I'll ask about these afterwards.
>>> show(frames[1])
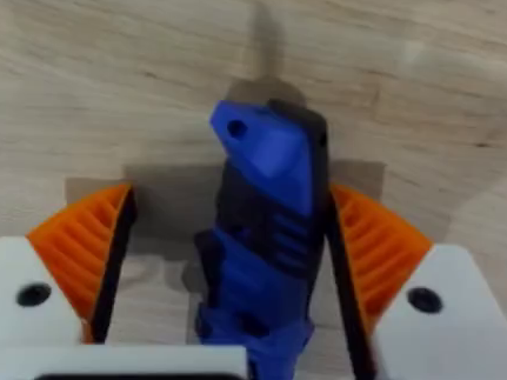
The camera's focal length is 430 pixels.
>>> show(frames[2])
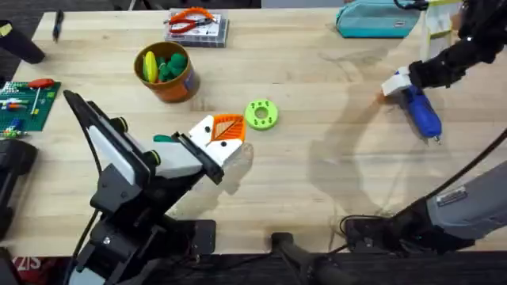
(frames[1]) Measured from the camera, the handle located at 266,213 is 18 centimeters away.
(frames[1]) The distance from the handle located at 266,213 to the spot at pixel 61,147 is 9 centimeters.
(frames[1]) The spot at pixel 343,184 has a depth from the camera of 19 centimeters.
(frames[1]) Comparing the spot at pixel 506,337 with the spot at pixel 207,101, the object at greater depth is the spot at pixel 207,101.
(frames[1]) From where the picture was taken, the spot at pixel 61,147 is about 18 centimeters away.
